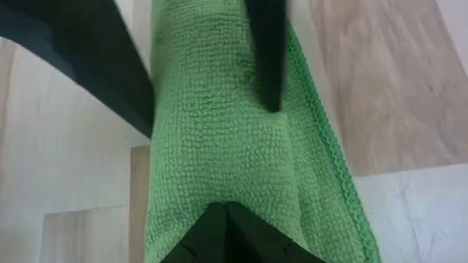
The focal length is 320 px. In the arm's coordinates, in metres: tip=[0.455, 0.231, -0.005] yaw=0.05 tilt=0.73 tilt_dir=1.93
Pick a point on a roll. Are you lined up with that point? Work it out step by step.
Roll: pixel (216, 193)
Where the gripper would land if it went straight down: (229, 218)
Gap right in the picture ≈ -0.001 m
Gap up in the picture ≈ 0.004 m
Picture right, in the arm's axes = (cos(yaw), sin(yaw)) = (cos(0.05), sin(0.05)) = (0.999, 0.050)
Picture up, in the arm's axes = (-sin(yaw), cos(yaw)) = (-0.050, 0.999)
Move = gap right × picture right + gap up × picture up = -0.001 × (0.999, 0.050) + 0.004 × (-0.050, 0.999) = (-0.001, 0.004) m
Goal = tip + move = (0.455, 0.231) + (-0.001, 0.004) = (0.454, 0.235) m
Length of the move = √((-0.001)² + 0.004²) = 0.004 m
Lined up (within 0.02 m)? 0.004 < 0.02, so yes
